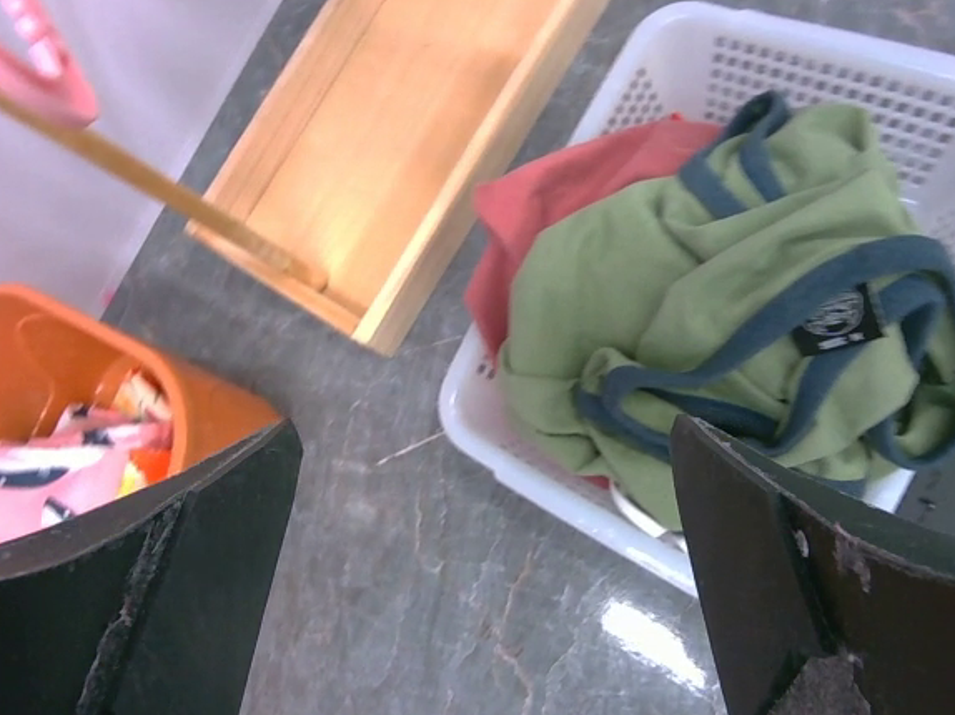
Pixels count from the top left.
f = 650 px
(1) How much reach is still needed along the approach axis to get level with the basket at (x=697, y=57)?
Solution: 37.8 cm
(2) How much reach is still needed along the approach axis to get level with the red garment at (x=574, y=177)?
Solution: 26.9 cm
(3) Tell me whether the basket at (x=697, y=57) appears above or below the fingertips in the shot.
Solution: above
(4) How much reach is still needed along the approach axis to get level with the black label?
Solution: 11.2 cm
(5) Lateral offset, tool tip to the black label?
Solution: 15.9 cm to the right
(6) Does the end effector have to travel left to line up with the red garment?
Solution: no
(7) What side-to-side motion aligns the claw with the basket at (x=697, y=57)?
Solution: 15.2 cm to the right
